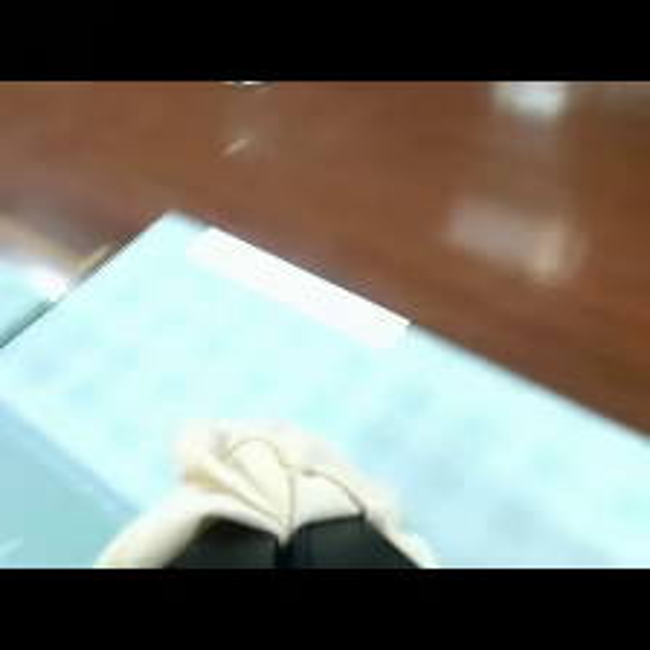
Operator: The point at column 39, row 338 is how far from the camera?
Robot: about 856 millimetres
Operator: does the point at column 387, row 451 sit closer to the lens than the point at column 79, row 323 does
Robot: yes
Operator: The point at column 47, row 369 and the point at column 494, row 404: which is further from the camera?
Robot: the point at column 47, row 369
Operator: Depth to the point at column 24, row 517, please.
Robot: about 707 millimetres
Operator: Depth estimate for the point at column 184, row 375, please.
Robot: about 788 millimetres
